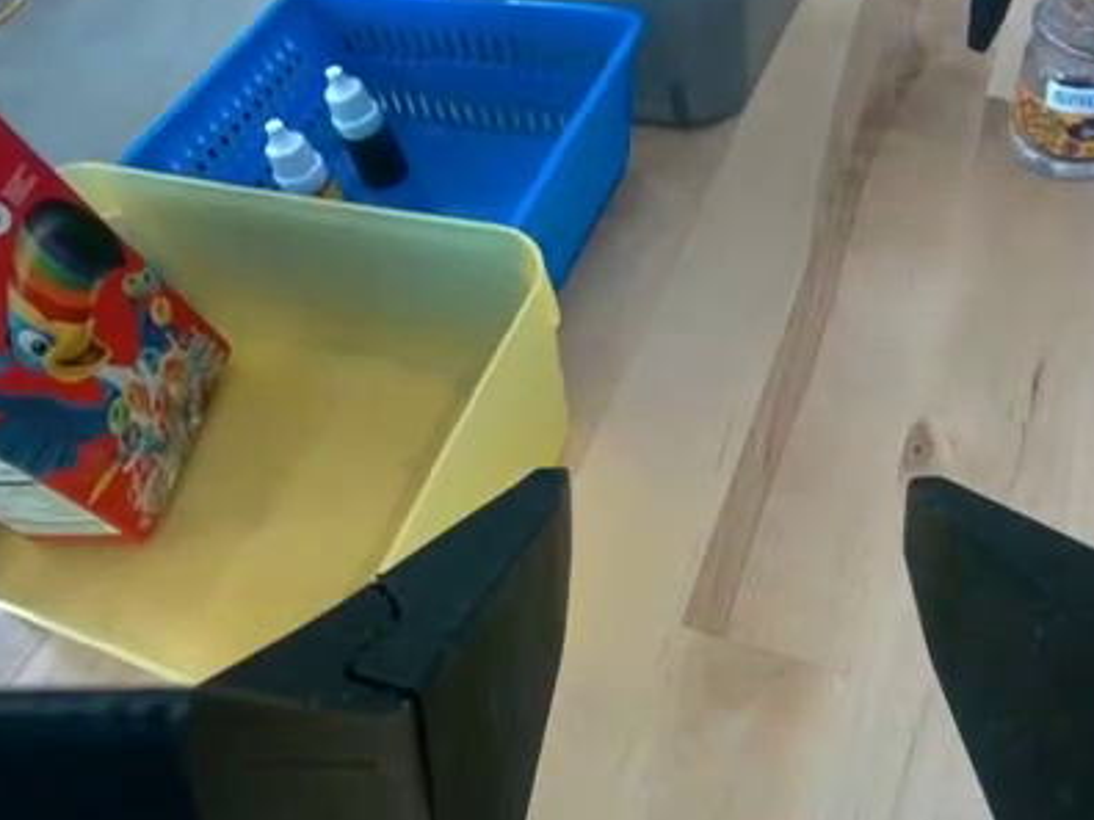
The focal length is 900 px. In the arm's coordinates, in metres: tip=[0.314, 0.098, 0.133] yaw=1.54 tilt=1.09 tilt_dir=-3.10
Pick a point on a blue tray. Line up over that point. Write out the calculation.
Blue tray: pixel (495, 70)
Spot straight below the gripper: (788, 810)
Gap right in the picture ≈ -0.082 m
Gap up in the picture ≈ 0.243 m
Picture right, in the arm's axes = (cos(yaw), sin(yaw)) = (cos(1.54), sin(1.54)) = (0.031, 1.000)
Picture up, in the arm's axes = (-sin(yaw), cos(yaw)) = (-1.000, 0.031)
Move = gap right * picture right + gap up * picture up = -0.082 * (0.031, 1.000) + 0.243 * (-1.000, 0.031) = (-0.246, -0.074) m
Goal = tip + move = (0.314, 0.098) + (-0.246, -0.074) = (0.068, 0.024) m
Distance to move = sqrt((-0.246)^2 + (-0.074)^2) = 0.257 m
Lined up already (within 0.02 m)? 0.257 >= 0.02, so no
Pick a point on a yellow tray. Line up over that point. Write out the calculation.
Yellow tray: pixel (390, 398)
Spot straight below the gripper: (788, 810)
Gap right in the picture ≈ -0.115 m
Gap up in the picture ≈ 0.125 m
Picture right, in the arm's axes = (cos(yaw), sin(yaw)) = (cos(1.54), sin(1.54)) = (0.031, 1.000)
Picture up, in the arm's axes = (-sin(yaw), cos(yaw)) = (-1.000, 0.031)
Move = gap right * picture right + gap up * picture up = -0.115 * (0.031, 1.000) + 0.125 * (-1.000, 0.031) = (-0.129, -0.111) m
Goal = tip + move = (0.314, 0.098) + (-0.129, -0.111) = (0.185, -0.013) m
Distance to move = sqrt((-0.129)^2 + (-0.111)^2) = 0.170 m
Lined up already (within 0.02 m)? 0.170 >= 0.02, so no
